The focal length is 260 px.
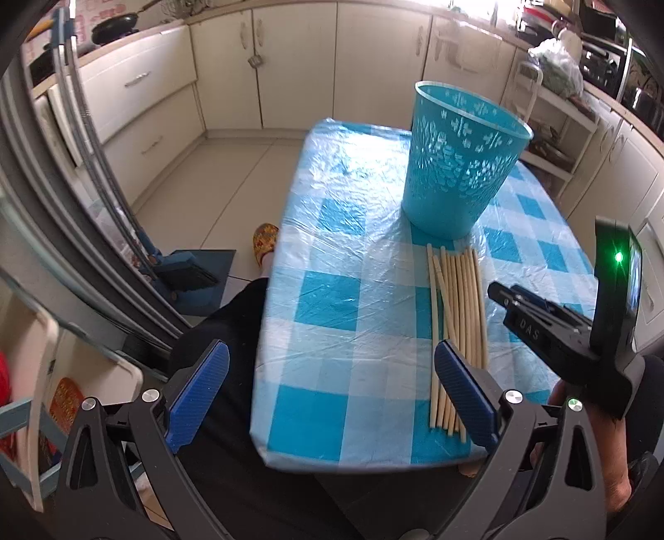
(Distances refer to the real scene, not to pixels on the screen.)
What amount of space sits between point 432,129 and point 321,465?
0.29 meters

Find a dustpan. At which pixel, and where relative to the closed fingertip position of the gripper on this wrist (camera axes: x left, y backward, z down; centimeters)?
(220, 266), offset (34.4, -61.9, -4.5)

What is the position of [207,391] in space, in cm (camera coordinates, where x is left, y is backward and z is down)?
(4.8, -8.4, 4.8)

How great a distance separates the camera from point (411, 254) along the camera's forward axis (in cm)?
25.6

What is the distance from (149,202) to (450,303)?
125.1 cm

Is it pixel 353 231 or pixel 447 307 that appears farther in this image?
pixel 353 231

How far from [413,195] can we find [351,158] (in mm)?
131

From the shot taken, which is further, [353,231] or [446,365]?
[353,231]

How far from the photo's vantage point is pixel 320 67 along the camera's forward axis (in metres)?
0.85

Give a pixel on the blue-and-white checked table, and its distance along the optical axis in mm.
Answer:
[332, 258], 248 mm

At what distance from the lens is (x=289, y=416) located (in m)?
0.16

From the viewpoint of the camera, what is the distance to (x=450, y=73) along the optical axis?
2.387 feet

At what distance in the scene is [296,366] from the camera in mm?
183

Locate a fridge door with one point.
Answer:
[62, 208]

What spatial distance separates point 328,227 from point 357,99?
3.260ft

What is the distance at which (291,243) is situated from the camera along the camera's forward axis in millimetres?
256

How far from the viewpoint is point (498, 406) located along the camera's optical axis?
61 mm

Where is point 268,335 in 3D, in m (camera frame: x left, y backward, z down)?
(0.049, -0.196, 0.053)

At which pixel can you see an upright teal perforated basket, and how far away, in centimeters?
(461,158), 19.9 centimeters

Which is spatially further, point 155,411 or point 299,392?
point 299,392

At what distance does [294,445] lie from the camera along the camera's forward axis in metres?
0.15
